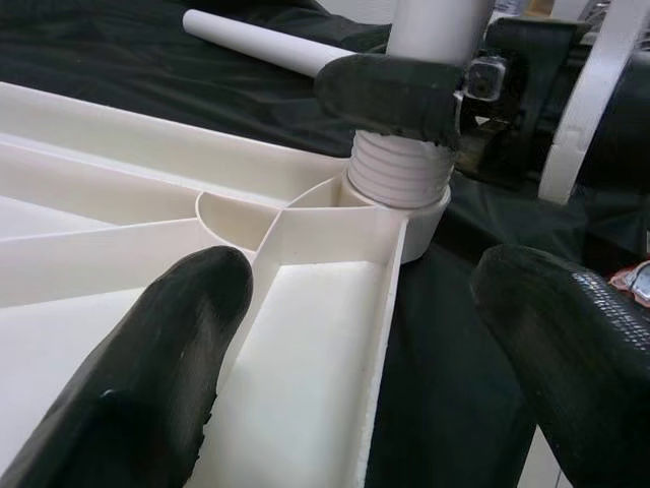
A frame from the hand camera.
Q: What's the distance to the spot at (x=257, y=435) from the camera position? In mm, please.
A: About 140 millimetres.
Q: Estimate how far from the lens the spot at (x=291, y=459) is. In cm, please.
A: About 13.5 centimetres.
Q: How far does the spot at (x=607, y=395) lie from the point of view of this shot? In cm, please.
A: About 6.0 centimetres.
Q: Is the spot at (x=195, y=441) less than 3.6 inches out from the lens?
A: Yep.
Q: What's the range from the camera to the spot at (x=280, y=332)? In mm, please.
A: About 174 millimetres.
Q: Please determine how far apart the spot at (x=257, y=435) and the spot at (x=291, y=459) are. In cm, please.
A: About 1.4 centimetres.
